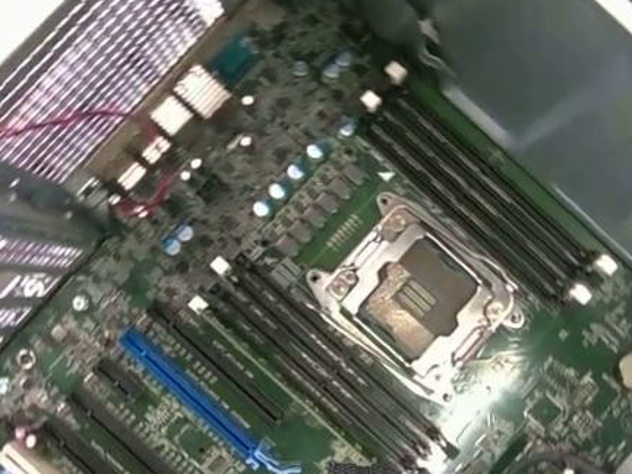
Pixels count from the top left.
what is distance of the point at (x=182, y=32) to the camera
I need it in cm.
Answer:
Its depth is about 26.4 cm.
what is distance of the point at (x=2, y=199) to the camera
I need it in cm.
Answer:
Its depth is about 21.9 cm.
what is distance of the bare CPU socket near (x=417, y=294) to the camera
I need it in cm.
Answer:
Its depth is about 30.3 cm.
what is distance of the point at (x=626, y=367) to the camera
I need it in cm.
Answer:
Its depth is about 29.8 cm.
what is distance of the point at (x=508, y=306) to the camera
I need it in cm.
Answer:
Its depth is about 30.2 cm.
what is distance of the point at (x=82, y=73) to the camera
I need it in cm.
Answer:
Its depth is about 22.3 cm.
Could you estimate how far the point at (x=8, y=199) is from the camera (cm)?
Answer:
About 22.5 cm from the camera.
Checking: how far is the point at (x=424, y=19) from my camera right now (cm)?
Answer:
I'd say 27.0 cm.
